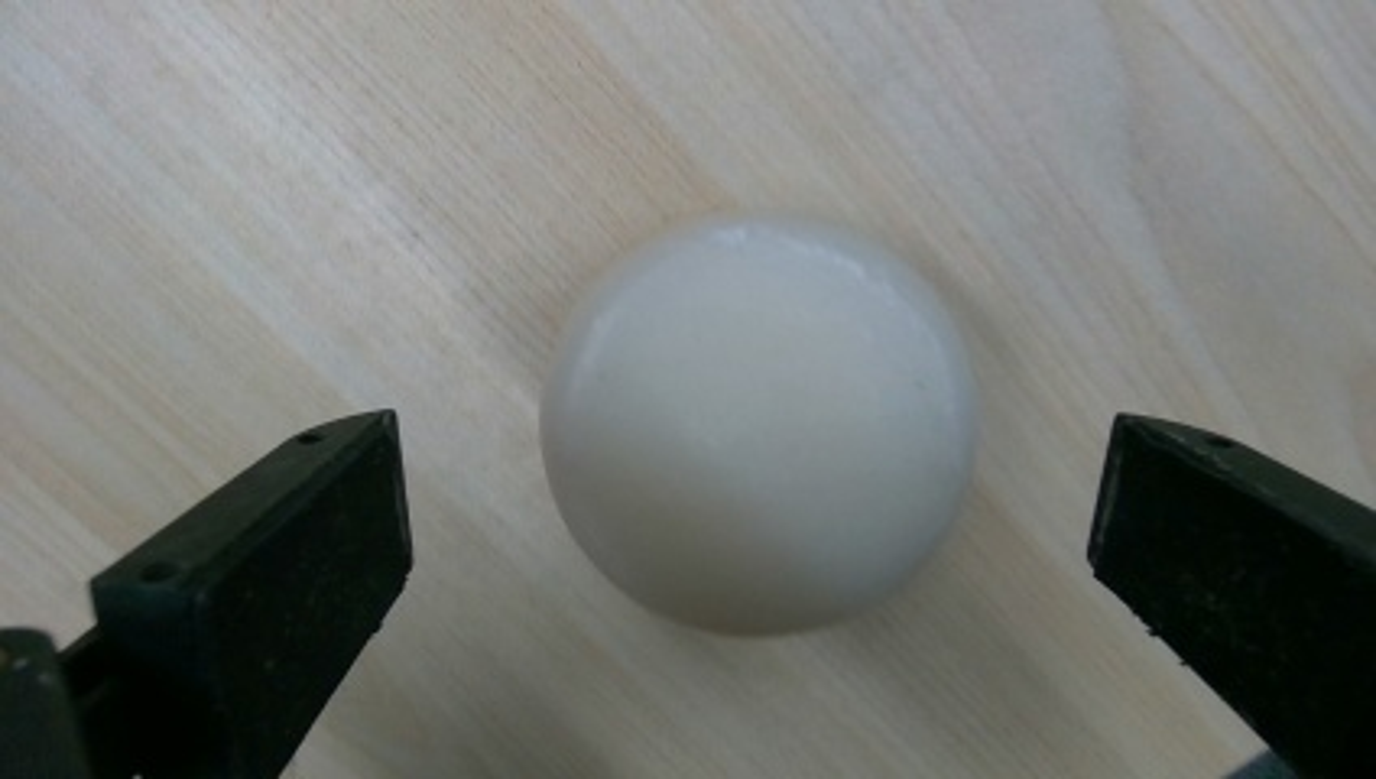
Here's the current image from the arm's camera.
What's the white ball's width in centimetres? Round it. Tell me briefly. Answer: Around 8 centimeters, I'd say.
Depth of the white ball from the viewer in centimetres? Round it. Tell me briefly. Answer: I'd say 13 centimeters.
